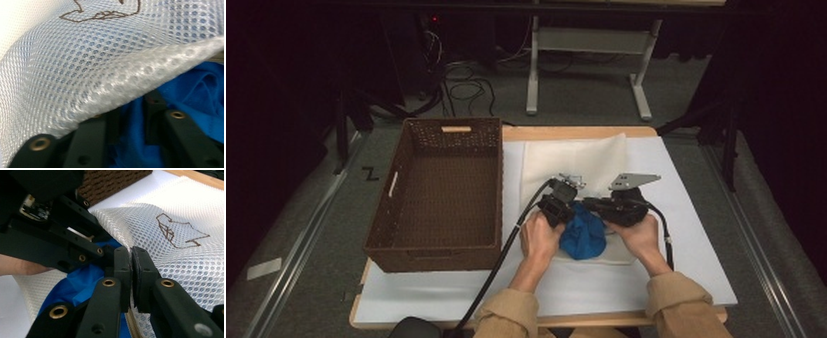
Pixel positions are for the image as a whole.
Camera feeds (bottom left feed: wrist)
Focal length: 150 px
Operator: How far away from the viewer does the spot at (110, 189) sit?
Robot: Approximately 307 mm.
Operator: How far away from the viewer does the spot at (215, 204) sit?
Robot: Approximately 271 mm.
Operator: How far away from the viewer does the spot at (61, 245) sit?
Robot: Approximately 99 mm.
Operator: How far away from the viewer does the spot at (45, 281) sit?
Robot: Approximately 200 mm.
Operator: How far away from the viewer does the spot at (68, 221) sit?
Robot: Approximately 142 mm.
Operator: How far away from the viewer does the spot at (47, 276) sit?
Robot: Approximately 203 mm.
